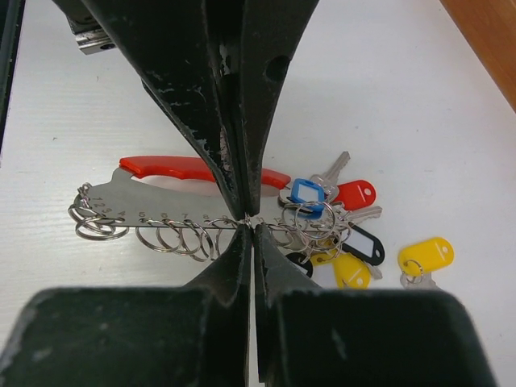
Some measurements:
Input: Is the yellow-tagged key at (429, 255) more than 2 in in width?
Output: No.
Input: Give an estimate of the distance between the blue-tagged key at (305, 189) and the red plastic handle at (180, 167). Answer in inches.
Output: About 3.1 in.
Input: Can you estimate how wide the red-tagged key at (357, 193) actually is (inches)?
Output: About 0.8 in.
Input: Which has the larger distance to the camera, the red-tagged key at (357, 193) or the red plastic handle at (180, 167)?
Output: The red-tagged key.
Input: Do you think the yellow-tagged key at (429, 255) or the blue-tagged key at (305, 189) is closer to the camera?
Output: The blue-tagged key.
